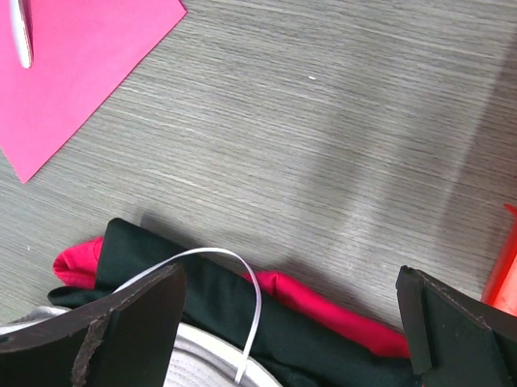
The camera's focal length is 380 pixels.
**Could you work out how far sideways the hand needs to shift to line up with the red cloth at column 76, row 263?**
17.7 cm left

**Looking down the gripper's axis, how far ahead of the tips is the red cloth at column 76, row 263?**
9.2 cm

